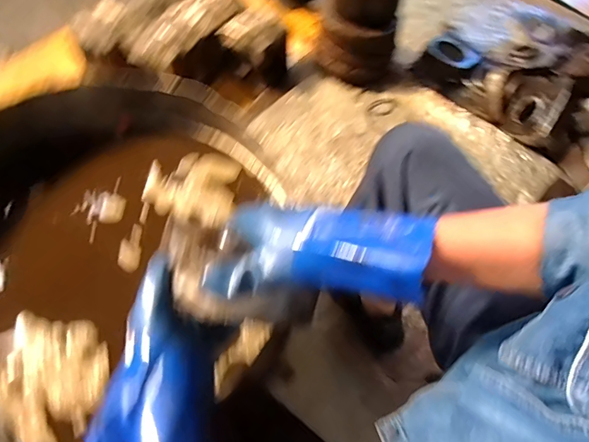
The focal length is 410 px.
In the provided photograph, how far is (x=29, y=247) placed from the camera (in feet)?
2.22

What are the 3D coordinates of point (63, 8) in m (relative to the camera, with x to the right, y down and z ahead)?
(-1.230, -1.141, 2.298)

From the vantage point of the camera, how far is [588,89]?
1.08 metres

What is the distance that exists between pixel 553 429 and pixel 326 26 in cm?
118.1

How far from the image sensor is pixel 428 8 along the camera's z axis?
1.49 m

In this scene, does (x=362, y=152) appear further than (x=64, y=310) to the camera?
Yes

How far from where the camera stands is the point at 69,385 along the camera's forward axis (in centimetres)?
58.1

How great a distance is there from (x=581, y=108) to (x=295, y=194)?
33.08 inches

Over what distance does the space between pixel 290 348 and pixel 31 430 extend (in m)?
0.46

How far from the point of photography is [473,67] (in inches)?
51.37

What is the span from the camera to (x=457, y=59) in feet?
4.29

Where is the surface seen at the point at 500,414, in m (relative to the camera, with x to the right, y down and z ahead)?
(0.134, 0.125, 0.255)

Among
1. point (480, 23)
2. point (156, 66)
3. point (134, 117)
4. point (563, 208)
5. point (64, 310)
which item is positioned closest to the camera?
point (563, 208)

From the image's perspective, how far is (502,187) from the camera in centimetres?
116.6

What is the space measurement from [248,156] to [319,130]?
0.47 m

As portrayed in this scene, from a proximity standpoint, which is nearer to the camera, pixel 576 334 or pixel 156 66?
pixel 576 334

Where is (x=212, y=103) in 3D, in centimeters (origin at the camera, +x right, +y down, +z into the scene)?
(-13.8, -20.0, 71.3)

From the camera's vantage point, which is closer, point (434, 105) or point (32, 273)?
point (32, 273)

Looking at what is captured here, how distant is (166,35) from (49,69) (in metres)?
0.40

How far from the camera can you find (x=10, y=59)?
1275 mm

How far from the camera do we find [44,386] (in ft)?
1.92

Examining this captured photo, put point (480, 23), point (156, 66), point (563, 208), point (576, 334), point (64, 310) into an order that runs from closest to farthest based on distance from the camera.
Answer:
point (576, 334)
point (563, 208)
point (64, 310)
point (156, 66)
point (480, 23)

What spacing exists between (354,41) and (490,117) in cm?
48.4
